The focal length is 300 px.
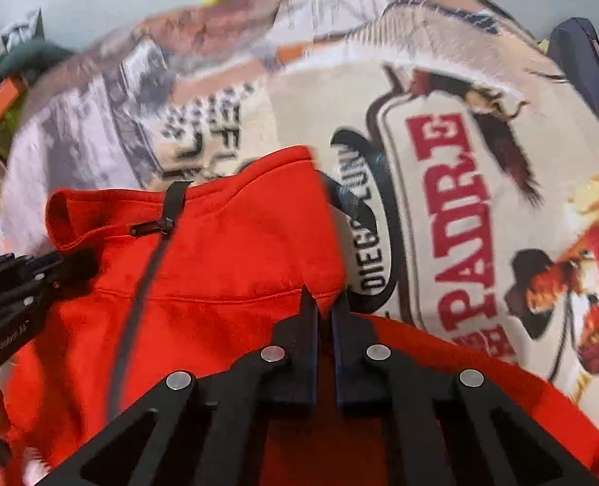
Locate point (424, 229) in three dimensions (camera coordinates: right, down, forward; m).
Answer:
(0.064, -0.006, 0.144)

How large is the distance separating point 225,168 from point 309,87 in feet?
0.250

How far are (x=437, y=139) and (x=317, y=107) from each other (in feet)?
0.244

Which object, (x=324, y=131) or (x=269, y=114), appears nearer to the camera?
(x=324, y=131)

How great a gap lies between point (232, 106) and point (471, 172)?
180 mm

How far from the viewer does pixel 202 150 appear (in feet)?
0.683

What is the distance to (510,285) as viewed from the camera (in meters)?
0.142

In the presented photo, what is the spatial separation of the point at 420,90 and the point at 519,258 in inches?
4.58

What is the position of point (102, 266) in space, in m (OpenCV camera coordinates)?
(-0.130, 0.018, 0.166)

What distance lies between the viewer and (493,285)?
0.143 metres

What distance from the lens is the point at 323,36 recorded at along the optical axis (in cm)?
22.9

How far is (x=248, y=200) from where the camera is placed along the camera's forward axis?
0.468 ft

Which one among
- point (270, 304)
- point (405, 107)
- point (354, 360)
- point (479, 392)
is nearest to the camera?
point (479, 392)

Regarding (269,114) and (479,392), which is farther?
(269,114)

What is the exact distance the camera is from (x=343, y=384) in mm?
72

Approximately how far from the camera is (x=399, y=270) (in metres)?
0.147

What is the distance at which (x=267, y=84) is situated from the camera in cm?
19.5

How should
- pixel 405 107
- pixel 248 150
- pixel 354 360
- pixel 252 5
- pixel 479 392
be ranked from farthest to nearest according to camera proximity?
pixel 252 5 → pixel 248 150 → pixel 405 107 → pixel 354 360 → pixel 479 392

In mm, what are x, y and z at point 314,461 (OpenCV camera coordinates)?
(4, 79, 86)

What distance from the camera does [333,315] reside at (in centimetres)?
10.3

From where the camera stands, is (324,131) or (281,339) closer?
(281,339)

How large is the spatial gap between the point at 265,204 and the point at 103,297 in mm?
115

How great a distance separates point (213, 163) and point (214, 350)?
5.14 inches
